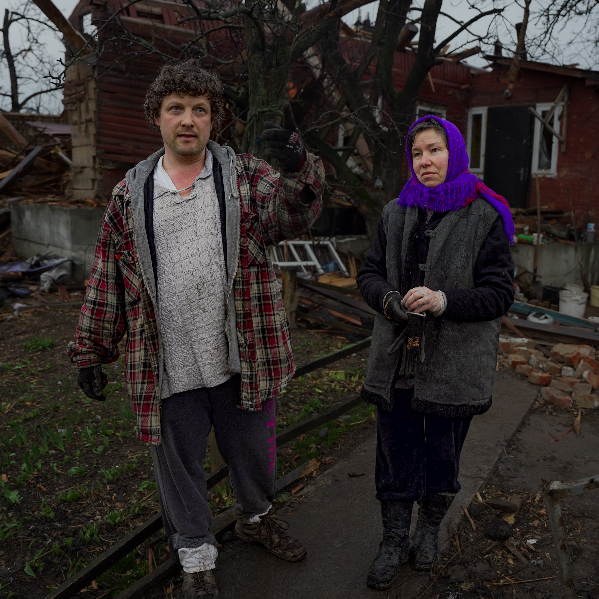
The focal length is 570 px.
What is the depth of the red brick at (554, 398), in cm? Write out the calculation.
Opposite edges: (540, 391), (572, 404)
Physical size ≈ 29.6 cm
Size in the image = √((572 − 540)² + (404 − 391)²) = 35 px
Depth = focal length × physical size ÷ size in the image = 570 × 29.6 ÷ 35 = 482.1 cm
